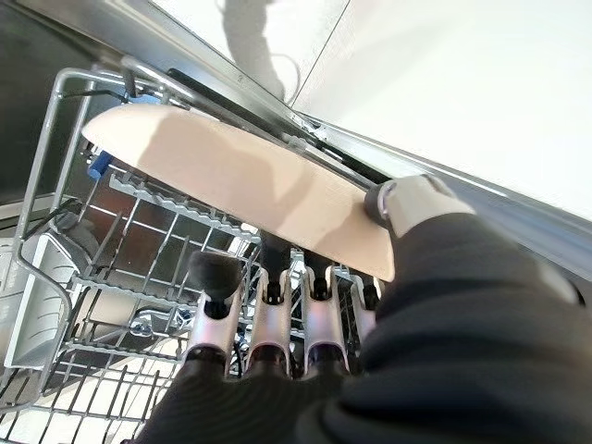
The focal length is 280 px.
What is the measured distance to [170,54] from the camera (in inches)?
10.84

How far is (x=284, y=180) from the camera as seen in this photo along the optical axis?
10.5cm

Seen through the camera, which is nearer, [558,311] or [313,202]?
[558,311]

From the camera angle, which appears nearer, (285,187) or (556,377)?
(556,377)

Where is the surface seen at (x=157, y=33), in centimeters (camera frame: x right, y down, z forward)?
(-12.1, -17.1, 25.1)

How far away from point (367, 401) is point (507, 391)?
0.021 meters

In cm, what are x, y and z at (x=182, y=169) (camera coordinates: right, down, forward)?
(-3.9, -2.0, 9.9)

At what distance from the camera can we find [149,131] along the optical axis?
3.93 inches

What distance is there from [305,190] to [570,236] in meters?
0.166

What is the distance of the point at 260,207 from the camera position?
0.333ft

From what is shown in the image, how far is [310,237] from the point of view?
0.341 ft

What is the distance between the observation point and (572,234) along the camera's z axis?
0.163 m

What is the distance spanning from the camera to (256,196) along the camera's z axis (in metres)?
0.102

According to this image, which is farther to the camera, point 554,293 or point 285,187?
point 285,187

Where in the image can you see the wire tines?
[120, 268]

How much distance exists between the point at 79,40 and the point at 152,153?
217 millimetres

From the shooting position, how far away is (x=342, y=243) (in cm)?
10.6

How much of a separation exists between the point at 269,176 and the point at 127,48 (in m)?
0.231
